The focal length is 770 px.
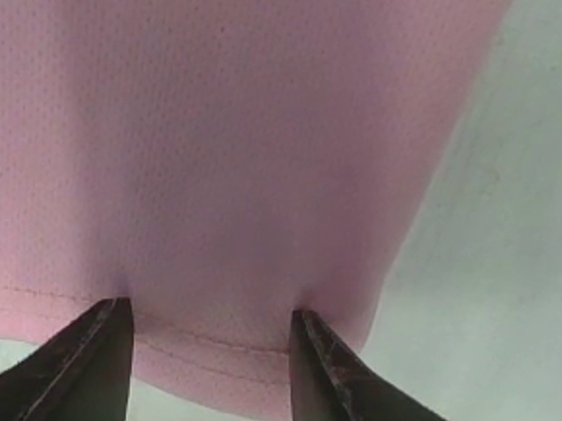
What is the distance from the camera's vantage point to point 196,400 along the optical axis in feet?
0.577

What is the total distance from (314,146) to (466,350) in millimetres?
65

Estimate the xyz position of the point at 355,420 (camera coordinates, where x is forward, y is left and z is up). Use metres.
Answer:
(0.088, -0.009, -0.024)

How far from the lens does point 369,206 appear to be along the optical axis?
142mm

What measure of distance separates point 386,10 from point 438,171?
33mm

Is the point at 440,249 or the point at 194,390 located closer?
the point at 440,249

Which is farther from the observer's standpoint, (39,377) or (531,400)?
(531,400)

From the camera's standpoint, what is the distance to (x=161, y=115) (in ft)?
0.427

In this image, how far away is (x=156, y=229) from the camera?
0.477 feet

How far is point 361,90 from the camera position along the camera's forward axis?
5.00 inches

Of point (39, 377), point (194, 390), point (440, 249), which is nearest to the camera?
point (39, 377)

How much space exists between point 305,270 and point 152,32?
0.057 m

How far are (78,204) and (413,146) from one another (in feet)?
0.206

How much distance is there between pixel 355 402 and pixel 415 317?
0.072m

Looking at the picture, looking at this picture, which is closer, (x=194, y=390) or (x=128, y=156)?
(x=128, y=156)

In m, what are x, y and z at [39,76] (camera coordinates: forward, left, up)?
(0.126, 0.040, 0.022)

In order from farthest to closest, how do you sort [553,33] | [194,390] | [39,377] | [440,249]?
[194,390], [440,249], [553,33], [39,377]

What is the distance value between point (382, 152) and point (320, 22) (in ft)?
0.088

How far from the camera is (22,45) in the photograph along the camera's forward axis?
0.400ft

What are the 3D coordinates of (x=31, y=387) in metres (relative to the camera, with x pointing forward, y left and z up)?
(0.096, 0.032, -0.023)

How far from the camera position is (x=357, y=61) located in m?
0.124

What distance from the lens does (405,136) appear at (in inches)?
5.23

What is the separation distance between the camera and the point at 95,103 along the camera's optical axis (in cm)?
12.9
